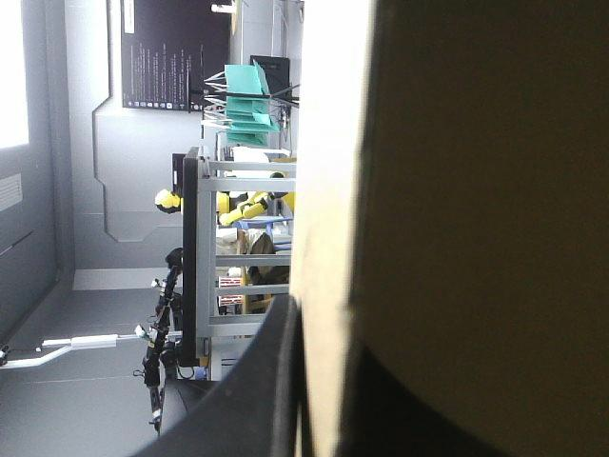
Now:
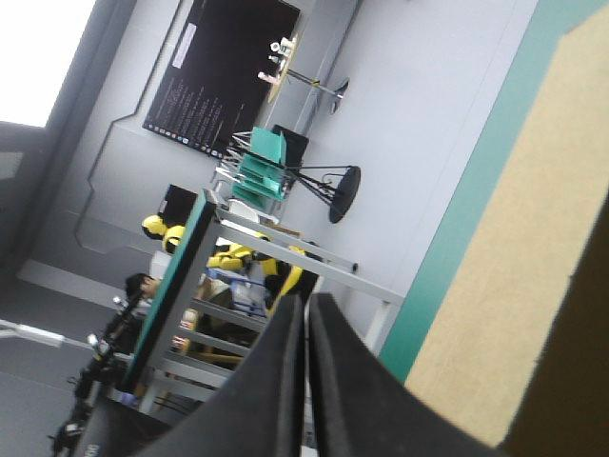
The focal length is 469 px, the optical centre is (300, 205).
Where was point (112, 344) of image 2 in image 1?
[159, 328]
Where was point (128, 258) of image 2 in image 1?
[164, 237]
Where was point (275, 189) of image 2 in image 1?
[267, 122]
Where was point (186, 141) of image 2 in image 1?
[170, 106]
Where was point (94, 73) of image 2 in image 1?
[55, 71]
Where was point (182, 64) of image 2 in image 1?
[134, 27]
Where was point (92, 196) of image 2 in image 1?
[106, 191]
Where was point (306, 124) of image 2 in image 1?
[282, 43]
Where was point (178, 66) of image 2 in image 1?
[131, 31]
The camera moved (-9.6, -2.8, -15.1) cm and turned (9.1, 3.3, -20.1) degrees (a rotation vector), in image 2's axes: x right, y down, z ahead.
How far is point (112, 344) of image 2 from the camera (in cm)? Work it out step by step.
Match in image 1: (159, 328)
Lens distortion: small
Corrected for the turn = (159, 328) rotated by (-9.1, -3.3, 20.1) degrees = (72, 347)
Parallax in x = 72 - 112 = -40 px
Pixels from centre = 72 - 300 = -228 px
Depth = (focal length · move right - pixels from centre · move ahead) / parallax = (469 · (-9.6) - (-228) · (-15.1)) / (-40) = (-4502.4 - 3442.8) / (-40) = -7945.2 / (-40) = 198.6 cm
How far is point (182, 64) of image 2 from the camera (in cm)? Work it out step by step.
Match in image 1: (134, 27)
Lens distortion: small
Corrected for the turn = (134, 27) rotated by (-9.1, -3.3, 20.1) degrees = (170, 56)
Parallax in x = 170 - 182 = -12 px
Pixels from centre = 170 - 300 = -130 px
Depth = (focal length · move right - pixels from centre · move ahead) / parallax = (469 · (-9.6) - (-130) · (-15.1)) / (-12) = (-4502.4 - 1963) / (-12) = -6465.4 / (-12) = 538.8 cm
